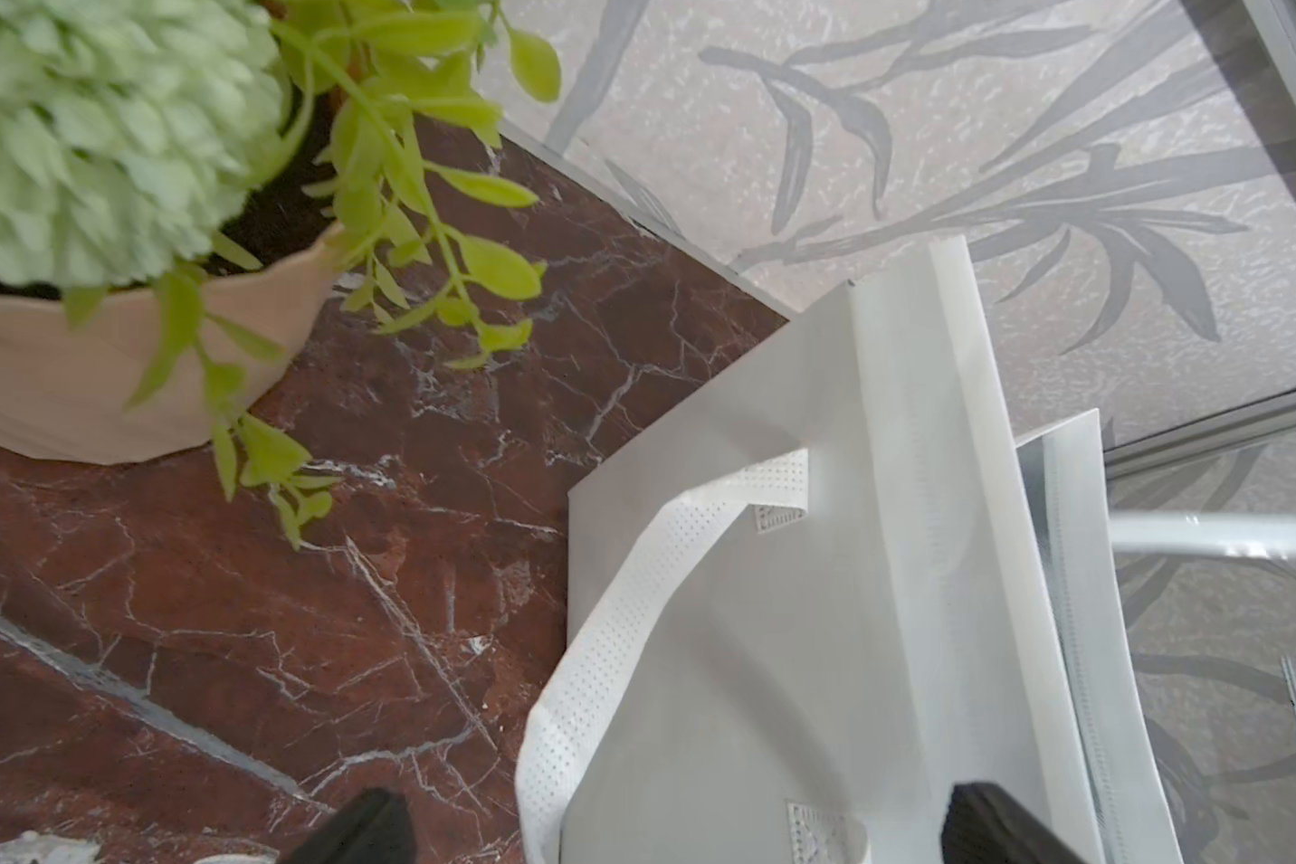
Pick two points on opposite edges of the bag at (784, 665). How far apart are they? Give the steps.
Real span ~ 14.1 cm
Edges: (527, 723), (1050, 606)
Span in the image = sqrt((1050 - 527)**2 + (723 - 606)**2) = 536 px
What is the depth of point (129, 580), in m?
0.279
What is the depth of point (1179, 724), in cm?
71.7
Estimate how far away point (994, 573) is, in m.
0.164
